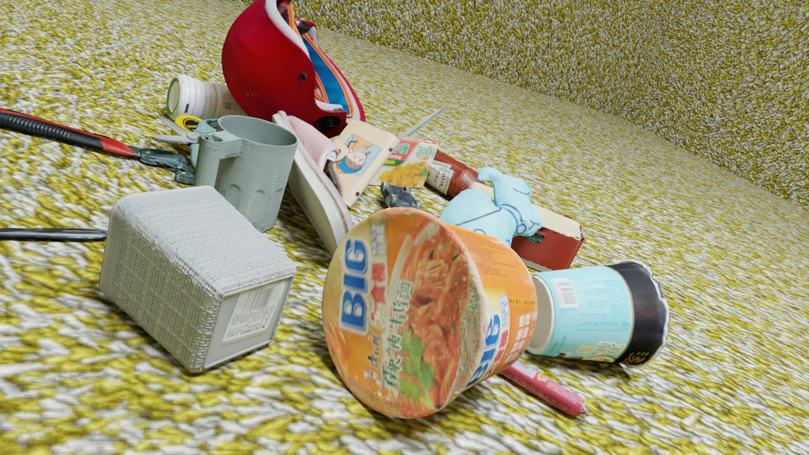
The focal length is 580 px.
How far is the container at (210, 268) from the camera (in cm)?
43.5
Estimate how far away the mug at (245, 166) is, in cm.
60.2
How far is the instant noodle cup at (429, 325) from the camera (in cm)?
45.5
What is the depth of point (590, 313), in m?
0.527
